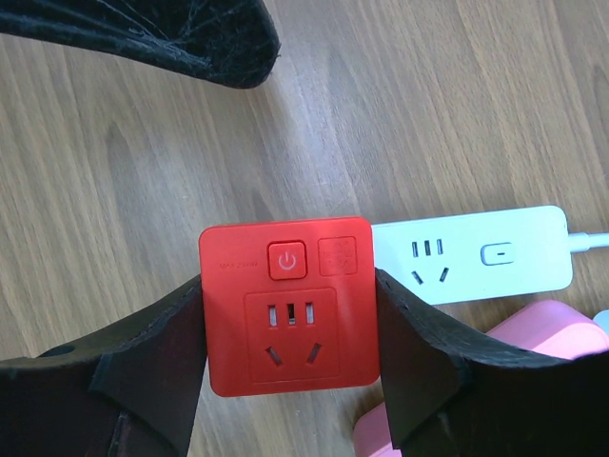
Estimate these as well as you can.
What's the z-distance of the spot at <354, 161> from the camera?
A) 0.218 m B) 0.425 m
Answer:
A
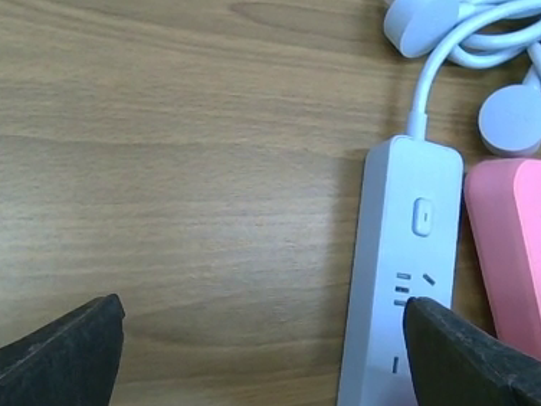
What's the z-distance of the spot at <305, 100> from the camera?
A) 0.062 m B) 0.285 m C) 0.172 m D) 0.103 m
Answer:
B
